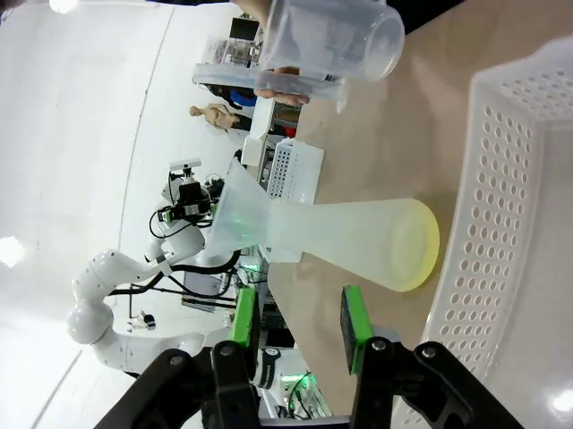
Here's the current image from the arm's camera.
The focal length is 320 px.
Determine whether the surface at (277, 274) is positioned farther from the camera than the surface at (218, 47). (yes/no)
No

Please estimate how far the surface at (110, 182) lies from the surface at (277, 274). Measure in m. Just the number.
3.86

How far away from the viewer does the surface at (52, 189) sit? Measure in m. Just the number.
3.68

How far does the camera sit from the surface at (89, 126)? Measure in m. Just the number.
3.68

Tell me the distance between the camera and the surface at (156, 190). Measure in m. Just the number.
4.18

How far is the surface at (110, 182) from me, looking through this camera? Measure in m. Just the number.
3.92

